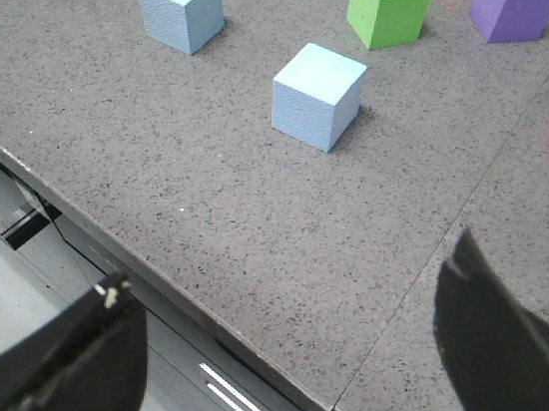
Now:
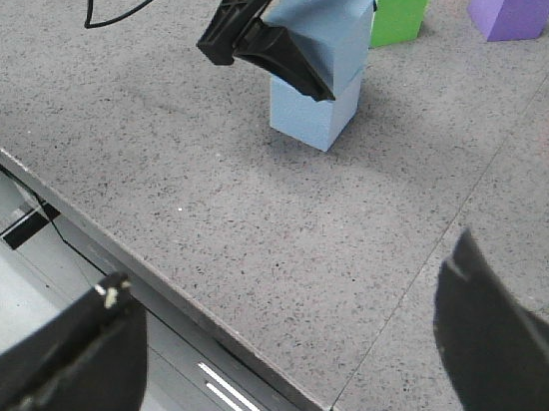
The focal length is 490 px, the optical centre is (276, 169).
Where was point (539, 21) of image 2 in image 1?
[540, 23]
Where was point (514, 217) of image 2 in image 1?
[515, 218]
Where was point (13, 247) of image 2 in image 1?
[14, 248]
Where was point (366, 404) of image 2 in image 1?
[368, 404]
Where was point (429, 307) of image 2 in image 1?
[431, 308]
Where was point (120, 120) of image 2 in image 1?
[122, 120]
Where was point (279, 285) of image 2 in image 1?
[281, 286]
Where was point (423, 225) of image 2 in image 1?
[424, 226]
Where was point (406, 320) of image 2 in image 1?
[408, 321]
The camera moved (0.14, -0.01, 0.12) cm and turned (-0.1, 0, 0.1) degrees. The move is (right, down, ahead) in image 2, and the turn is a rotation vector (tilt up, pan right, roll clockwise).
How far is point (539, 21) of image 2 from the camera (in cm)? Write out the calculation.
Same point in image 1: (540, 23)
Lens distortion: small
Corrected for the turn = (540, 23) rotated by (0.1, 0, -0.1) degrees = (540, 22)
Shift in x = 540 − 539 = 1 px, too small to triangulate
Depth by eye ≈ 53.0 cm
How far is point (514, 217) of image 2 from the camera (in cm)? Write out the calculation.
Same point in image 1: (515, 218)
Lens distortion: small
Corrected for the turn = (515, 218) rotated by (0.1, 0, -0.1) degrees = (515, 217)
Shift in x = 515 − 514 = 1 px, too small to triangulate
Depth by eye ≈ 39.9 cm
